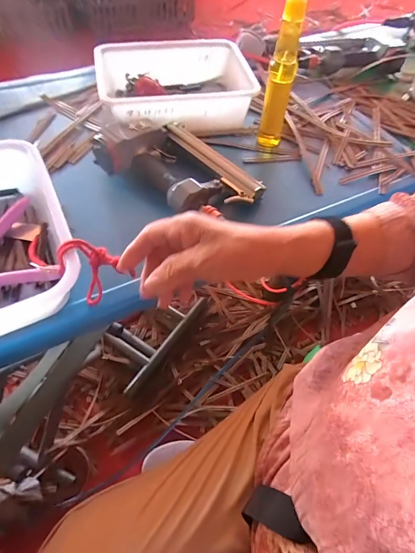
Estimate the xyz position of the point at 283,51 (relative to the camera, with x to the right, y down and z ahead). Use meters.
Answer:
(0.115, -0.337, 0.494)

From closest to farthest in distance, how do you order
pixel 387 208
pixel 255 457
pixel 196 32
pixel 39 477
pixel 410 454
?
pixel 410 454
pixel 387 208
pixel 255 457
pixel 39 477
pixel 196 32

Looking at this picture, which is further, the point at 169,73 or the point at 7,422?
the point at 169,73

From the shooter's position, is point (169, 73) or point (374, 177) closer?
point (374, 177)

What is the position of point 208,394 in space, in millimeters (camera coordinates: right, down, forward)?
(4, 291, 798)

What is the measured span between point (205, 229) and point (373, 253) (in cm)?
17.1

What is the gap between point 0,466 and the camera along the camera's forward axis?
471mm

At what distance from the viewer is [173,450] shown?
27.99 inches

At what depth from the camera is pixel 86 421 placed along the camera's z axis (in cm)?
75.9

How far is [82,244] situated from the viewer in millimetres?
372

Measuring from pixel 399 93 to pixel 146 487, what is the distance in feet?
3.18

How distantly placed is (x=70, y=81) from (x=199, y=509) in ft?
2.62

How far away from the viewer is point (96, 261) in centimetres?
38.9

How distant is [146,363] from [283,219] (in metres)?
0.51

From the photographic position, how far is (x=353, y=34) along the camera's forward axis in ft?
3.13

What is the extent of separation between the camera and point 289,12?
45.0cm

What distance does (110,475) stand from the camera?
0.72 m

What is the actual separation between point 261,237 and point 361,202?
0.33m

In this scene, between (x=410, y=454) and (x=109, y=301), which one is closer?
(x=410, y=454)

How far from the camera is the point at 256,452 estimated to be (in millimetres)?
375

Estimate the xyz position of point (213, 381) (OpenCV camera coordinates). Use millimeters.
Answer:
(15, 264, 813)

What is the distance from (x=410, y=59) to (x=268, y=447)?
0.93 meters

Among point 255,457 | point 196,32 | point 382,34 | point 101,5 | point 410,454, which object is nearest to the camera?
point 410,454
